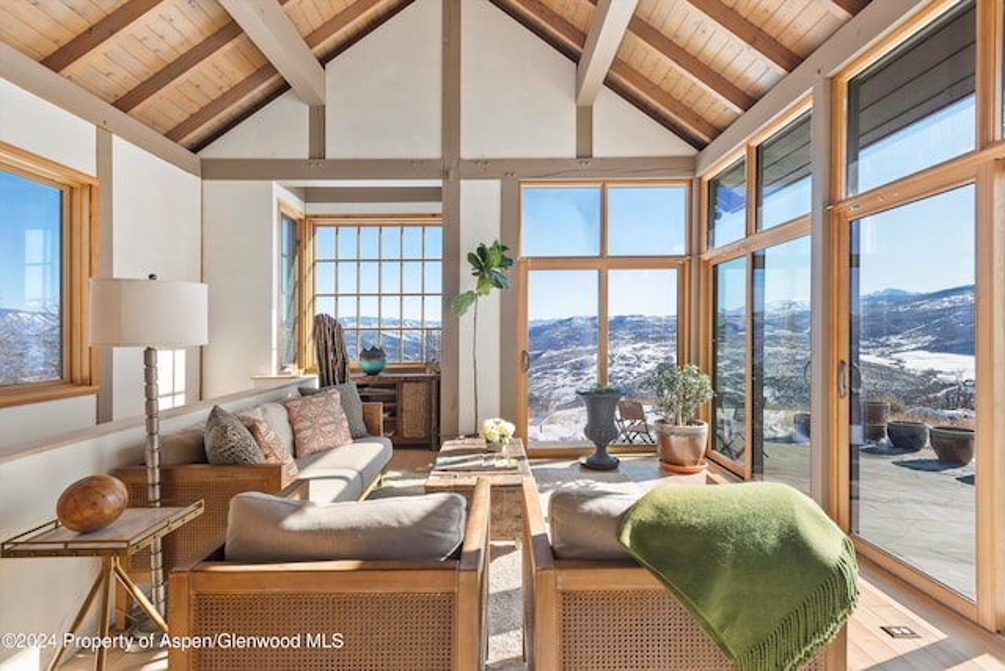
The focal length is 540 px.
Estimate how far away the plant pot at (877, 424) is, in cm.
315.4
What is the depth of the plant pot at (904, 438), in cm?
288.9
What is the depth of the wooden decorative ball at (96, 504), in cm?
186.8
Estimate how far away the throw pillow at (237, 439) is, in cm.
269.5
